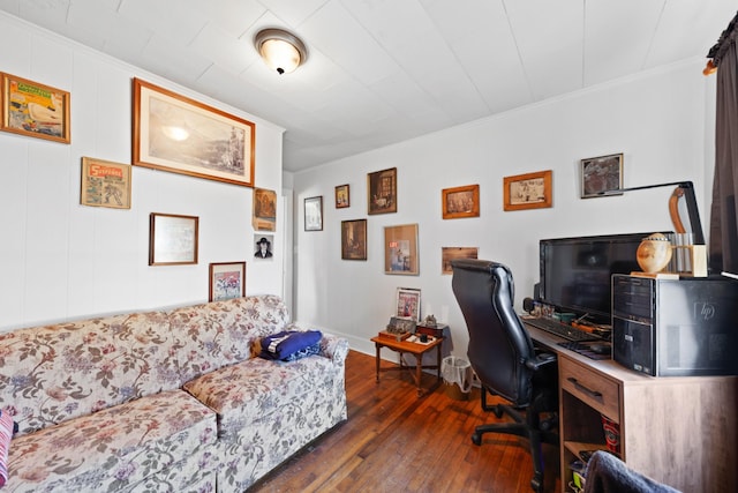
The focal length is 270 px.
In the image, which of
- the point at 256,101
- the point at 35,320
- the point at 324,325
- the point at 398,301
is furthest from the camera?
the point at 324,325

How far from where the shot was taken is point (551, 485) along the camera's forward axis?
150 centimetres

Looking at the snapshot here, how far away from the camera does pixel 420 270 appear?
2.98 meters

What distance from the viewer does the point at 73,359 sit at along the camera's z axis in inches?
55.4

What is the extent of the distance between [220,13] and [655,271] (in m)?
2.39

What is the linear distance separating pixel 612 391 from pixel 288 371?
1.66m

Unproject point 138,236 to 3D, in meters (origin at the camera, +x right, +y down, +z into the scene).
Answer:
(-1.58, -0.07, 1.88)

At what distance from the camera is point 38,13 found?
143cm

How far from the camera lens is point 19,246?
1469 mm

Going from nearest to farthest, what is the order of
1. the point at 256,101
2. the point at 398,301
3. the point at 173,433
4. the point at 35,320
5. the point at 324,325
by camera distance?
the point at 173,433 < the point at 35,320 < the point at 256,101 < the point at 398,301 < the point at 324,325

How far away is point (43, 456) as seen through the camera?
41.2 inches

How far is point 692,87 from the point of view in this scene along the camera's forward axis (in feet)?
5.73

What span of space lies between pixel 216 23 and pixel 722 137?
268 cm

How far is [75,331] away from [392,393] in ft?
7.36

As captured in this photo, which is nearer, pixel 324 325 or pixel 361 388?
pixel 361 388

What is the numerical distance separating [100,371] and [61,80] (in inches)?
66.9

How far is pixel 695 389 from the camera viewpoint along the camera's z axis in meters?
1.07

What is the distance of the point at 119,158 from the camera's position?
1.80 meters

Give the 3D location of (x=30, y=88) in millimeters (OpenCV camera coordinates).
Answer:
(-1880, -878, 1514)

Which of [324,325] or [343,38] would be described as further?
[324,325]

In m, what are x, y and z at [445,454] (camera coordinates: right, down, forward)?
(0.49, 1.32, 1.74)

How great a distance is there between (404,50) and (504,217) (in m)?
1.59
